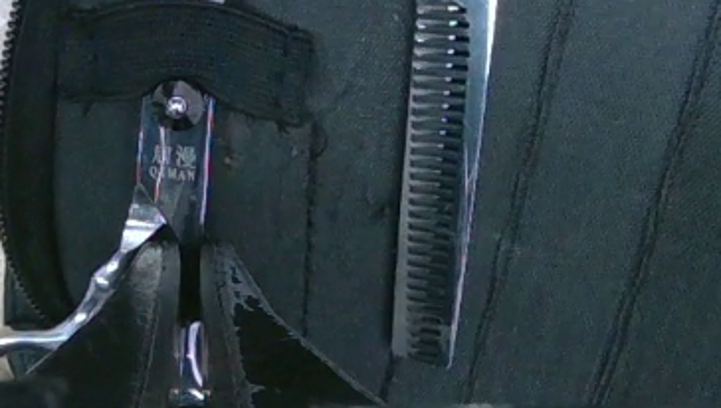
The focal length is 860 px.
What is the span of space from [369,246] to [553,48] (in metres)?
0.044

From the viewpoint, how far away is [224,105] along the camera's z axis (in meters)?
0.139

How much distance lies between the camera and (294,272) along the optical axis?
0.152 metres

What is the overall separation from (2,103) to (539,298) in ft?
0.315

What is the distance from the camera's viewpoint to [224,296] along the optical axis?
112mm

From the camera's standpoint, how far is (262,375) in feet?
0.284

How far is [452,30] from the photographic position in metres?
0.136

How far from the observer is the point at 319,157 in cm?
14.4

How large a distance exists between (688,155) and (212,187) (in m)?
0.076

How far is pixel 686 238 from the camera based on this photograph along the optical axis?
0.493ft

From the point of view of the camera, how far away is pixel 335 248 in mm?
150

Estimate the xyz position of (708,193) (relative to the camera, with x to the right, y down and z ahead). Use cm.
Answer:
(5.4, -0.2, 14.7)

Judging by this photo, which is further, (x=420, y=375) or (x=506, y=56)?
(x=420, y=375)

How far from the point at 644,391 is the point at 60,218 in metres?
0.105

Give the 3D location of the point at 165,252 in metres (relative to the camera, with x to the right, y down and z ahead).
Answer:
(-0.030, 0.007, 0.131)

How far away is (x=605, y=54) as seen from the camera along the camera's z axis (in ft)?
0.455

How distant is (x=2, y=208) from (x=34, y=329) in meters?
0.028

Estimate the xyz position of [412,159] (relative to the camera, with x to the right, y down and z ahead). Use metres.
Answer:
(0.008, -0.007, 0.143)

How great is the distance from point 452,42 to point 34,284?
0.083 m
